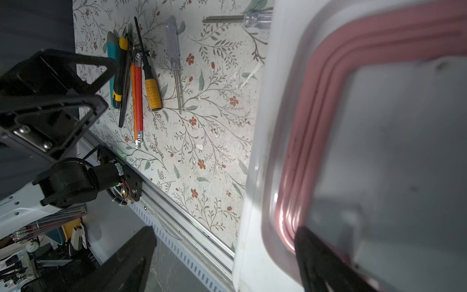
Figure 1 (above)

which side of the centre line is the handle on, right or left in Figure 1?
left
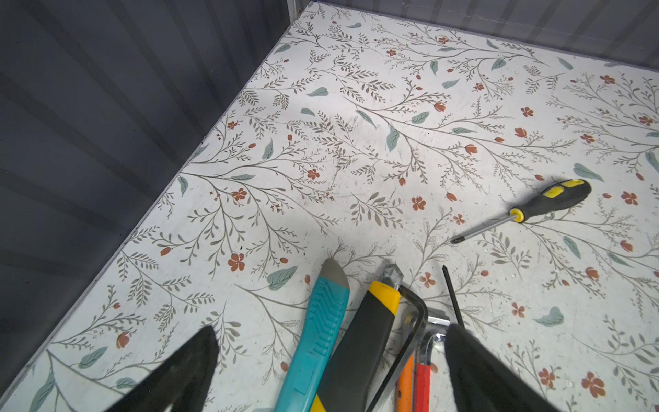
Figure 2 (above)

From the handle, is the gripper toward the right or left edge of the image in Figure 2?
left
